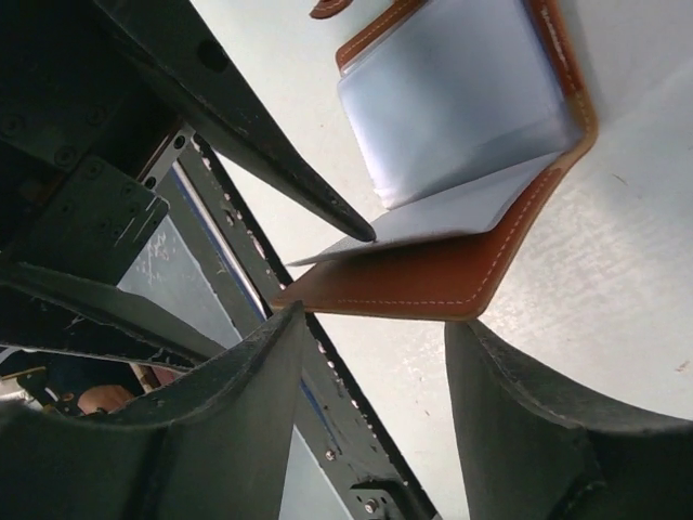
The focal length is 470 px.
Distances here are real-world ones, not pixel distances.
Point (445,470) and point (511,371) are 233mm apart.
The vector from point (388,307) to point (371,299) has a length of 10mm.
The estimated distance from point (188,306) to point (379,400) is 293mm.
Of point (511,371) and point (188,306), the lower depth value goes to point (511,371).
